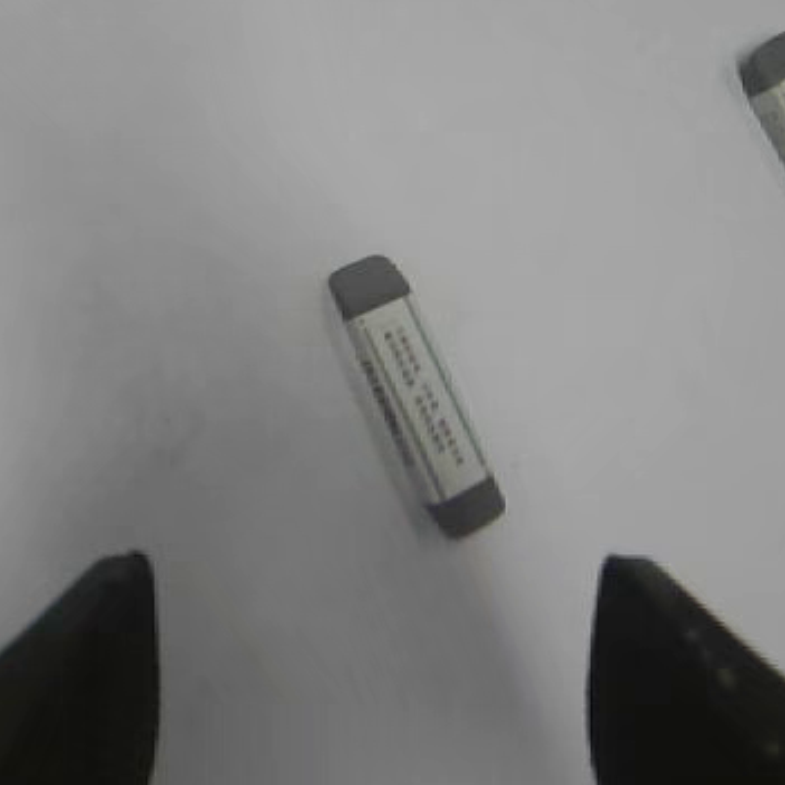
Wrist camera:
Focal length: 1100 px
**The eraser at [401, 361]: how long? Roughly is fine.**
Approximately 3 inches.

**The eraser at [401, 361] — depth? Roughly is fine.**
Roughly 10 inches.

